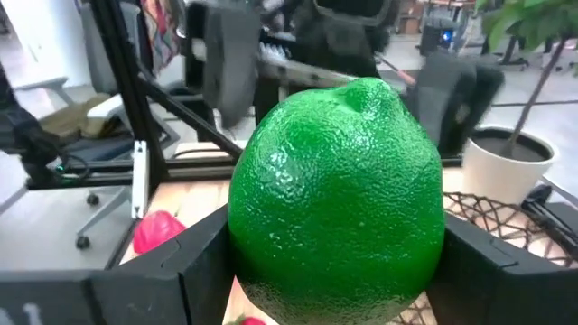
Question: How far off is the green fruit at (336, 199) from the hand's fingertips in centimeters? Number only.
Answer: 3.9

